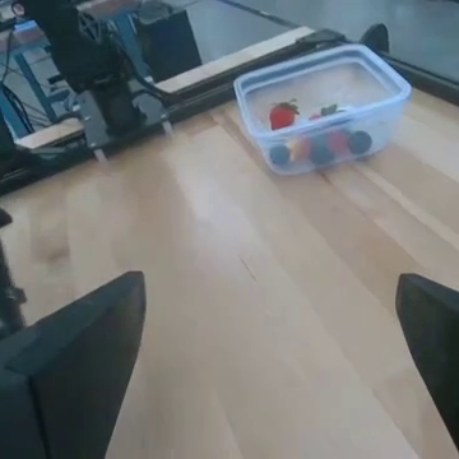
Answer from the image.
Relative to the hand, does the red strawberry at 284,110 fall on the left or right?
(A) right
(B) left
A
how far forward along the approach axis is the red strawberry at 284,110 relative to the finger tips
(A) 44.0 cm
(B) 194.8 cm
(C) 20.9 cm
(D) 92.6 cm
A
